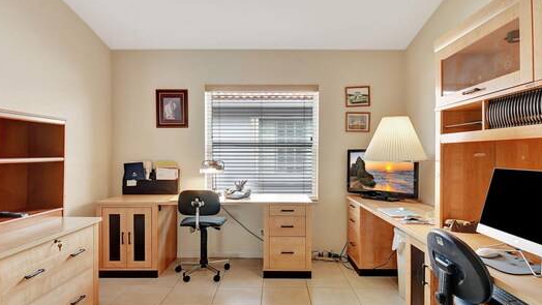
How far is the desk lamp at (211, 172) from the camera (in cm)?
363.0
